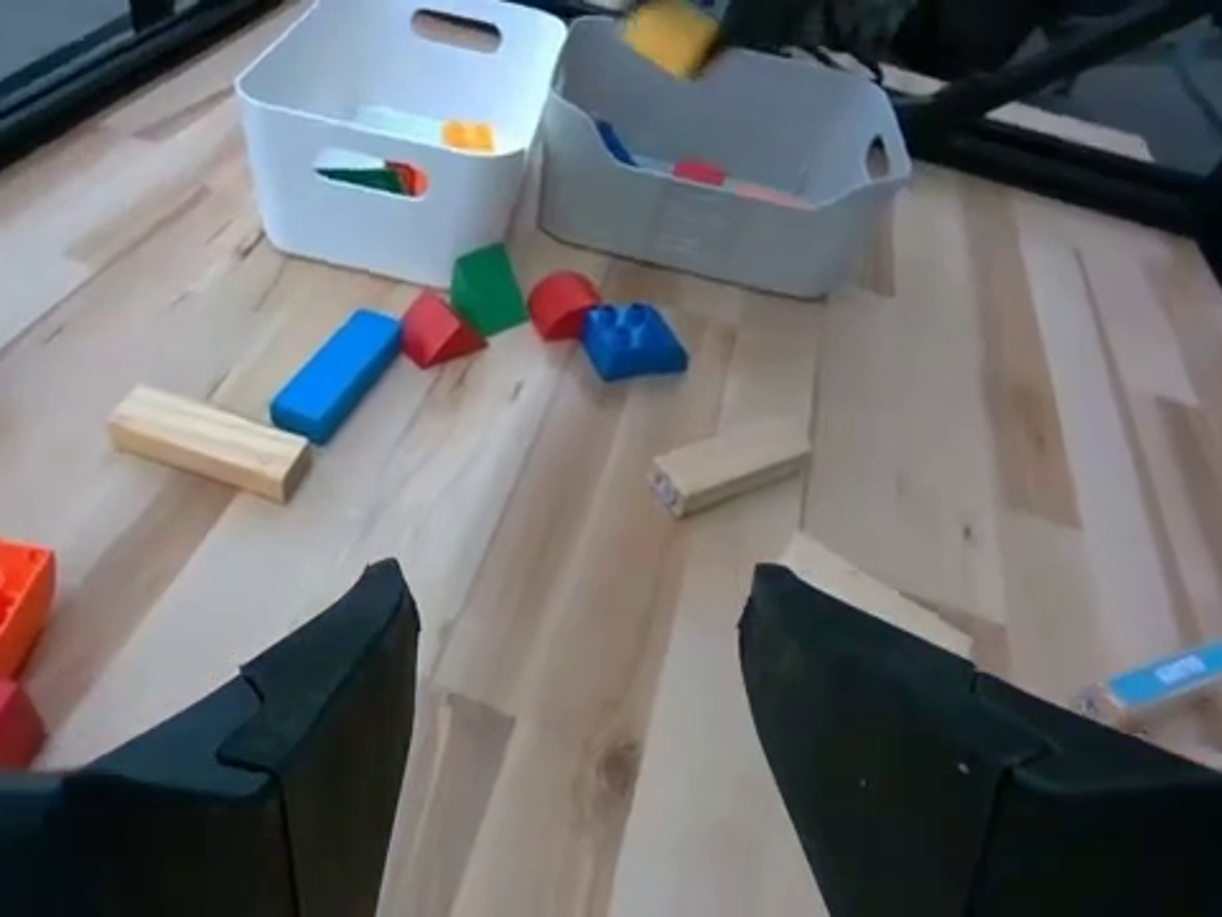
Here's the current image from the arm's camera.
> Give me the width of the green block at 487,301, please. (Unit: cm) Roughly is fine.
4 centimetres
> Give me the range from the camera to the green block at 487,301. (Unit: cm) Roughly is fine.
41 centimetres
